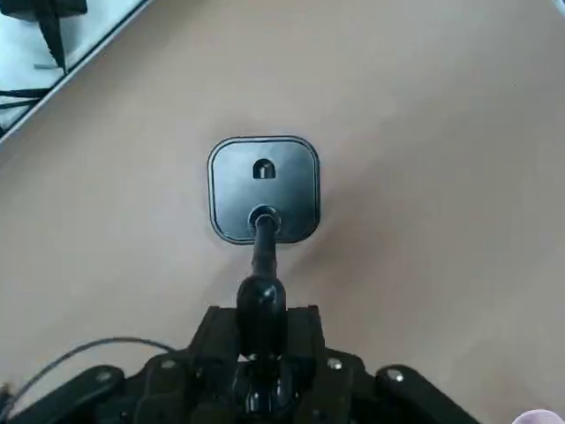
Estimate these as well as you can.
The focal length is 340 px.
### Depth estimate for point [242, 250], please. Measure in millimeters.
~407 mm

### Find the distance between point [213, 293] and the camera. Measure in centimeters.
~41.0 cm

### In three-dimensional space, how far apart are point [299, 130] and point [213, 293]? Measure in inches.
~8.6 in

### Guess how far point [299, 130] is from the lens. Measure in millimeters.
~397 mm

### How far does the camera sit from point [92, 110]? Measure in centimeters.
~38.6 cm

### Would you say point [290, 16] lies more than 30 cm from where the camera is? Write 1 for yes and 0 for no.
1

